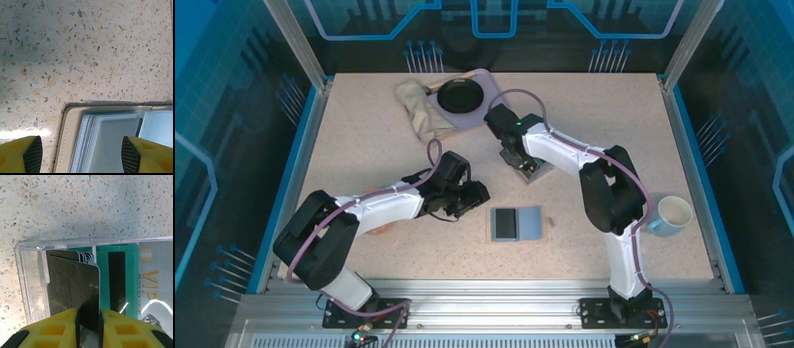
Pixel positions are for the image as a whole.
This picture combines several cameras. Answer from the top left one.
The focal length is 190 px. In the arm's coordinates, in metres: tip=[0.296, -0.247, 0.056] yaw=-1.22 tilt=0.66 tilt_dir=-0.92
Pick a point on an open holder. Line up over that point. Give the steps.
Open holder: pixel (109, 139)
Spot straight below the gripper: (42, 111)
Gap right in the image ≈ 0.051 m
Gap up in the image ≈ -0.036 m
Image right, in the arm's axes = (cos(yaw), sin(yaw)) = (cos(-1.22), sin(-1.22)) = (0.344, -0.939)
Image up, in the arm's axes = (-sin(yaw), cos(yaw)) = (0.939, 0.344)
Move = gap right × image right + gap up × image up = 0.051 × (0.344, -0.939) + (-0.036) × (0.939, 0.344) = (-0.016, -0.060) m
Goal = tip + move = (0.296, -0.247) + (-0.016, -0.060) = (0.280, -0.307) m
Distance to move = √((-0.016)² + (-0.060)²) = 0.062 m
Already lined up (within 0.02 m)? 0.062 ≥ 0.02, so no
